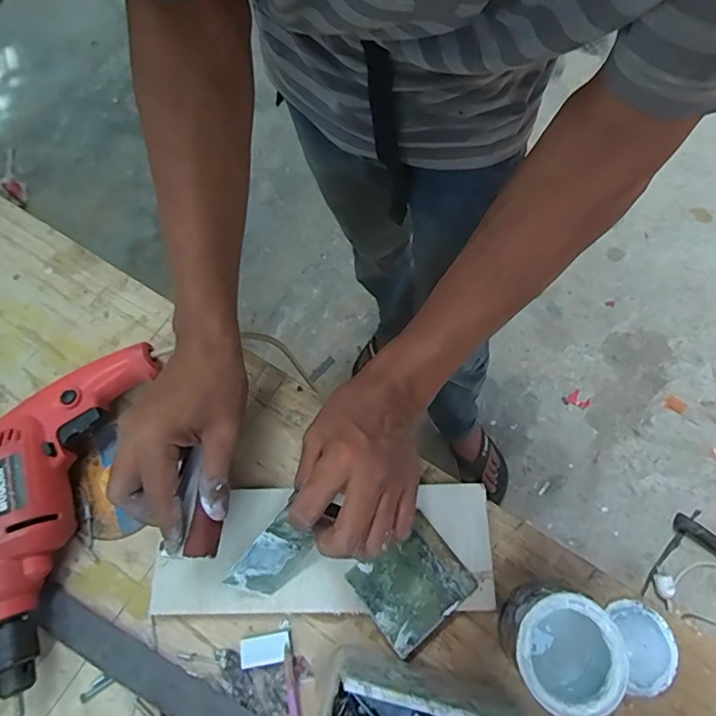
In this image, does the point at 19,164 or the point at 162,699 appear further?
the point at 19,164

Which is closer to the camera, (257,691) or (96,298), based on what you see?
(257,691)

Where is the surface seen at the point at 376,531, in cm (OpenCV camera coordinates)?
(1.3, 11.1, 34.3)

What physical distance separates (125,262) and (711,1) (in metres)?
1.438

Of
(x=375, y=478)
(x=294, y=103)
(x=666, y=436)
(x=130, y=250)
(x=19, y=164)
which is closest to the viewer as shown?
(x=375, y=478)

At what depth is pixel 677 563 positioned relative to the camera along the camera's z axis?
3.567 ft

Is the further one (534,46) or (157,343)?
(157,343)

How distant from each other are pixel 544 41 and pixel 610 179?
92 mm

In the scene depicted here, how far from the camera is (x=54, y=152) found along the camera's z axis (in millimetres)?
1567

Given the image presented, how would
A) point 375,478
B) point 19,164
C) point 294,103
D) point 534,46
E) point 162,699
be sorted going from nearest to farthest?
point 534,46
point 375,478
point 162,699
point 294,103
point 19,164

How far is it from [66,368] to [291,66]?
1.245ft

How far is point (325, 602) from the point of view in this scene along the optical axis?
0.426 m

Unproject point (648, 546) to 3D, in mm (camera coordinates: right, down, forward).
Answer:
(626, 399, 1103)

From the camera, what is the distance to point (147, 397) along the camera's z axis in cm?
36.3

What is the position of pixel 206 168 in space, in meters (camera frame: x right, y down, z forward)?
(-0.107, -0.136, 0.348)

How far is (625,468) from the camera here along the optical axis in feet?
3.821

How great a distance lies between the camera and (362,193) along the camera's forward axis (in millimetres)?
680

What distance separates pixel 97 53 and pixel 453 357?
6.385ft

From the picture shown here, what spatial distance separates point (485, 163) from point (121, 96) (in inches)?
62.65

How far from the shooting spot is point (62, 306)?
540 millimetres

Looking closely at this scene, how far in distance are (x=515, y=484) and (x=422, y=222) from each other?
0.781 meters

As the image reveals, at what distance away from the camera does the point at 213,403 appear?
374 mm

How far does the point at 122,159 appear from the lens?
155.1 centimetres
